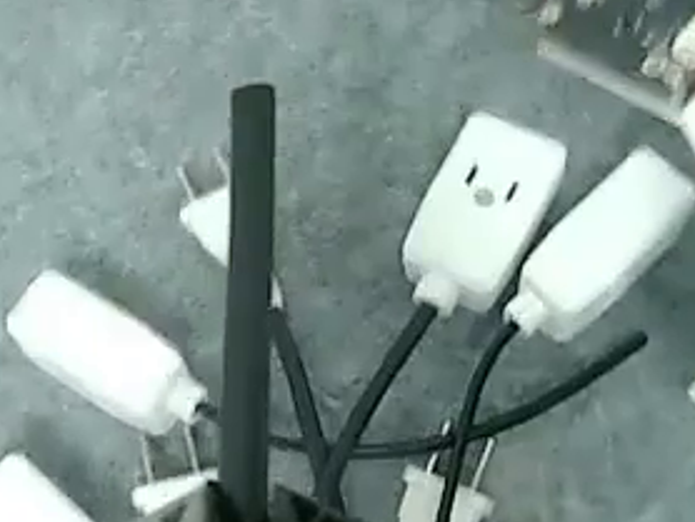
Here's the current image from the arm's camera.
As far as I can tell, the surface at (x=113, y=318) is 0.306 meters from the camera.
The surface at (x=143, y=443) and the surface at (x=356, y=18) sit about 0.148 meters from each other.
The estimated depth of the surface at (x=146, y=455) from the camera is 0.321 meters.
The camera is separated from the surface at (x=91, y=218) by 0.351 meters.
The surface at (x=143, y=443) has a depth from the camera of 0.322 meters.
With the surface at (x=386, y=475) set to zero depth, the surface at (x=356, y=18) sits at 0.053 meters.
Seen from the camera, the surface at (x=438, y=181) lies at a depth of 0.320 meters.
